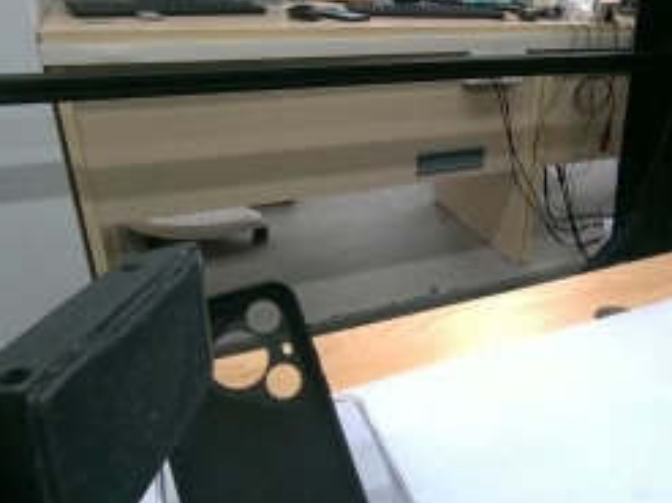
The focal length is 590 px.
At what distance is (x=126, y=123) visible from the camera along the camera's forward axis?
1326 mm

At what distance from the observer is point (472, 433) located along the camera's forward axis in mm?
384

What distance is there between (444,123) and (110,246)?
2.882 ft

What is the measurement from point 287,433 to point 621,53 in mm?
1282

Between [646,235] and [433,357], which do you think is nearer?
[433,357]

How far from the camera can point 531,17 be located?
1624 mm

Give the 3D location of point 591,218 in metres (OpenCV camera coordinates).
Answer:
(0.944, -0.120, 2.065)

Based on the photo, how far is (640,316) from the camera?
49.3cm

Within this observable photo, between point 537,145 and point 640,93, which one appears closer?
point 640,93

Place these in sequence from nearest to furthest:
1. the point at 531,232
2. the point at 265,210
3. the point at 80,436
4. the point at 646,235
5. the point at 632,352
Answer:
the point at 80,436 < the point at 632,352 < the point at 646,235 < the point at 531,232 < the point at 265,210

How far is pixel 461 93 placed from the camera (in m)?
1.527

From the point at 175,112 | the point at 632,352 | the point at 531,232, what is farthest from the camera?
the point at 531,232

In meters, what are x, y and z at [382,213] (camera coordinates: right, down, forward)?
(0.181, -0.146, 2.238)

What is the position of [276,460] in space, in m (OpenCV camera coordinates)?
(-0.027, 0.100, 0.294)

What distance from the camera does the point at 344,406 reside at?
0.311 m

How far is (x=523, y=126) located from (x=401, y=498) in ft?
5.074

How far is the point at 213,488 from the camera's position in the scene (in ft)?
0.934

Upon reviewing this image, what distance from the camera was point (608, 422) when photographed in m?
0.384

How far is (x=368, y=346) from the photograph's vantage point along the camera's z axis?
0.504 meters

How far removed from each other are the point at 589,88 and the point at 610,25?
7.31 inches

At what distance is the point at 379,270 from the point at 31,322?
0.916 m

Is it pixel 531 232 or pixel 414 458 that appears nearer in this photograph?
pixel 414 458

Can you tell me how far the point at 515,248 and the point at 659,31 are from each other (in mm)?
790
